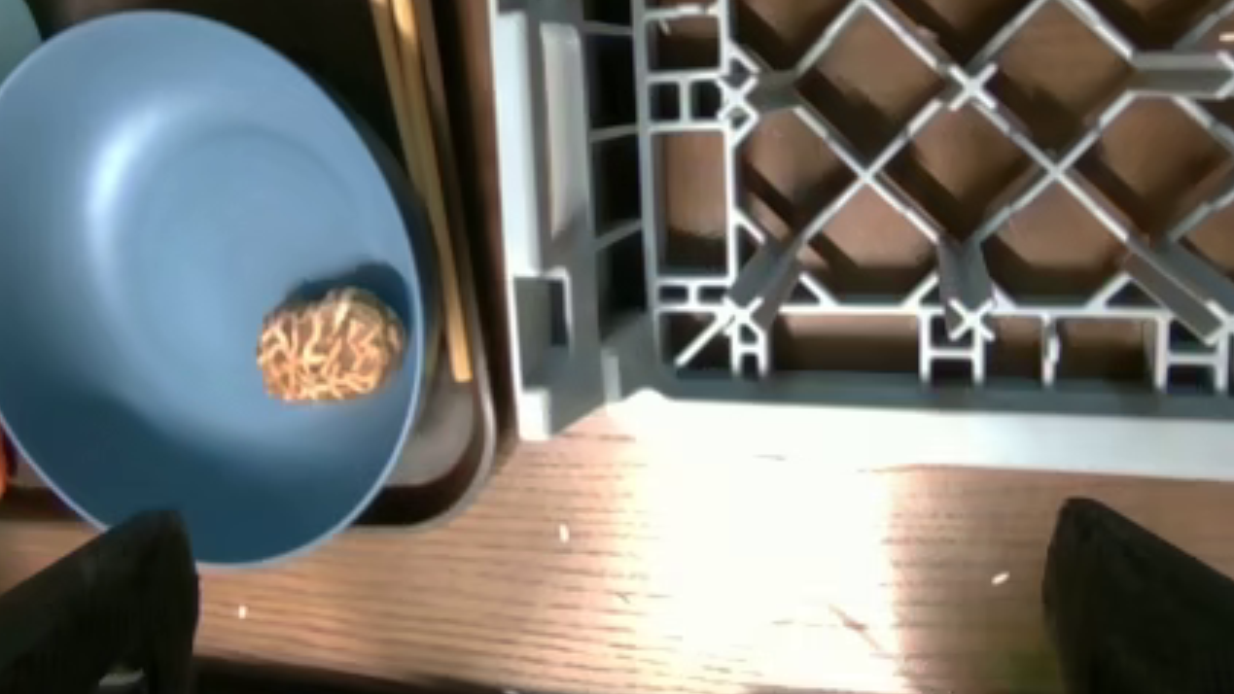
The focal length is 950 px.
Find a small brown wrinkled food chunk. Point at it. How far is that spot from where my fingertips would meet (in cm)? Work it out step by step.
Where the fingertips would meet: pixel (624, 584), depth ≈ 9.5 cm
Small brown wrinkled food chunk: pixel (334, 339), depth ≈ 34.4 cm
Ahead = object depth - fingertip depth = 34.4 - 9.5 = 24.9 cm
Right of the fingertips ≈ -10.6 cm
Down from the fingertips ≈ 0.2 cm
Distance = √(ahead² + right² + down²) = √(24.9² + (-10.6)² + 0.2²) = 27.1 cm
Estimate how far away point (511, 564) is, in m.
0.373
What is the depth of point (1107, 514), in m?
0.087
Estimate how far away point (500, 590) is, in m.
0.377
